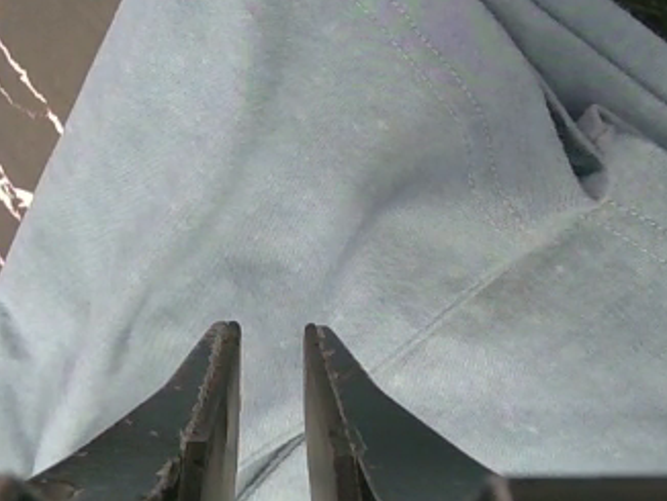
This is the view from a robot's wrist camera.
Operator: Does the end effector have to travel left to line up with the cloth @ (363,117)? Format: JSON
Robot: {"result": false}
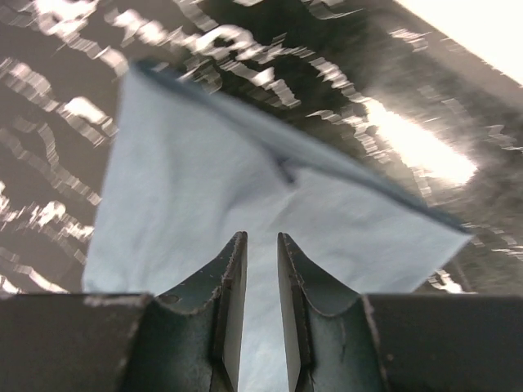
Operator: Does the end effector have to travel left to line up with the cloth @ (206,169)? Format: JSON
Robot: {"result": true}
